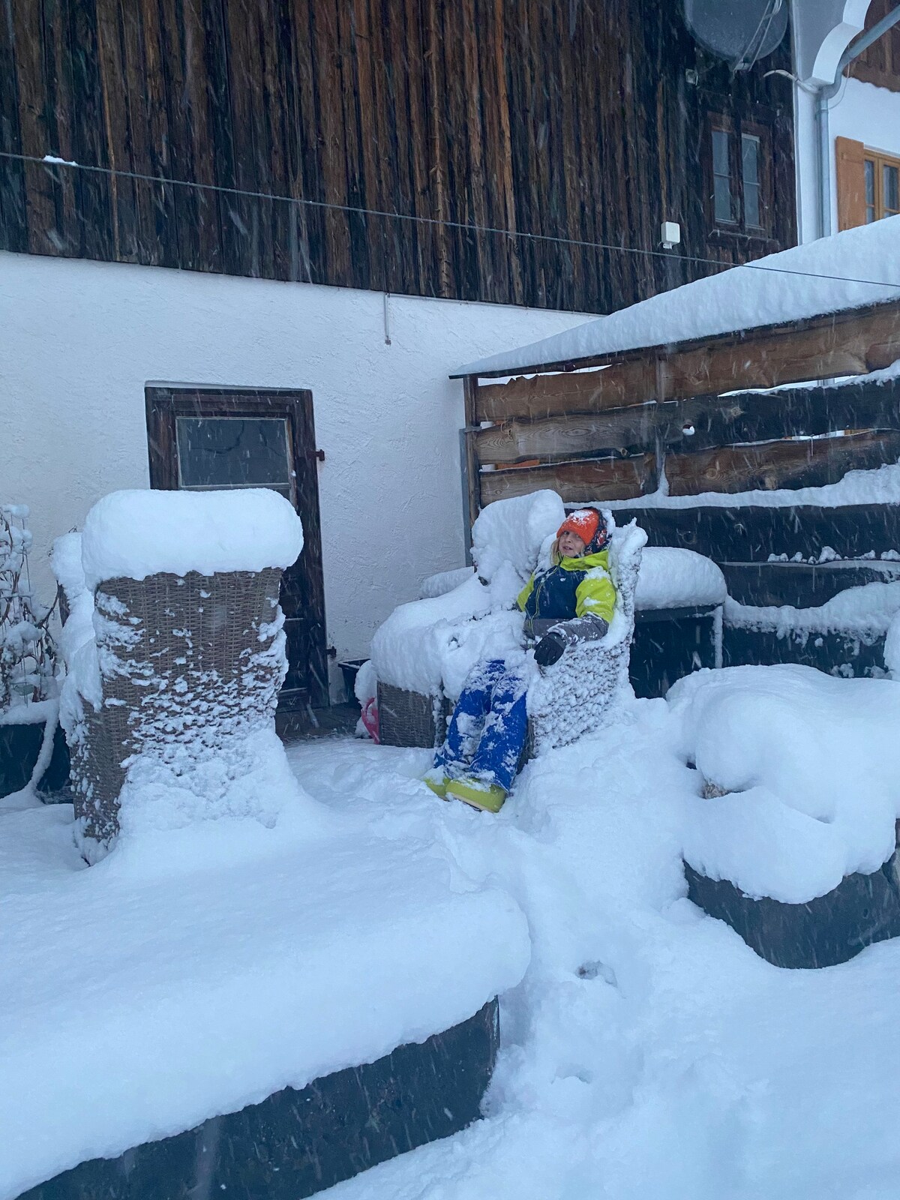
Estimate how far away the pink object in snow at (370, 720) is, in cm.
464.1
